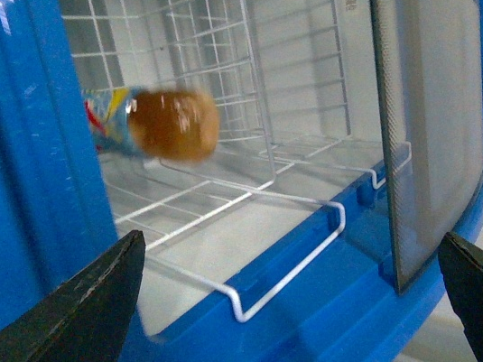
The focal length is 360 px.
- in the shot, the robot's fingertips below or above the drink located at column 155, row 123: below
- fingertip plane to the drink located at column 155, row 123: 7.9 in
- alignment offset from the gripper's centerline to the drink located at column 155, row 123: left 3.7 in, down 2.0 in
